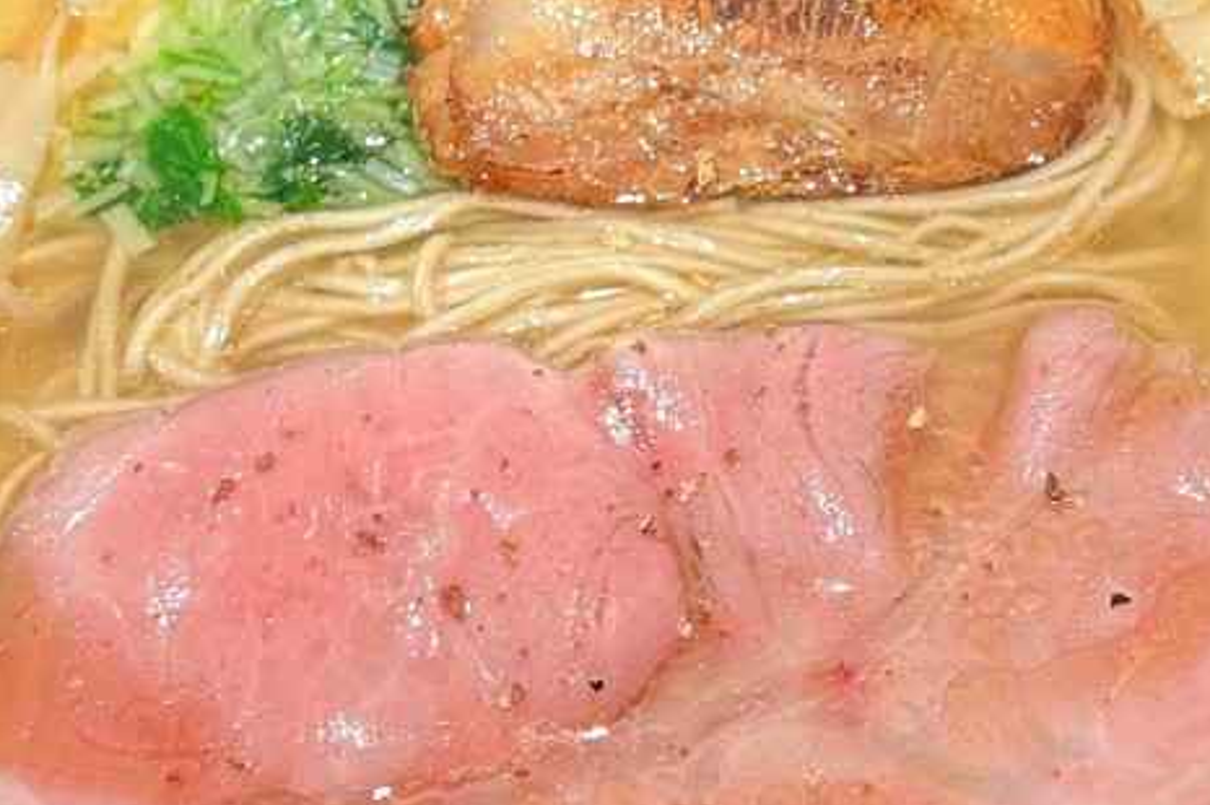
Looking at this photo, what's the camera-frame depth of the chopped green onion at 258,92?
about 425 mm

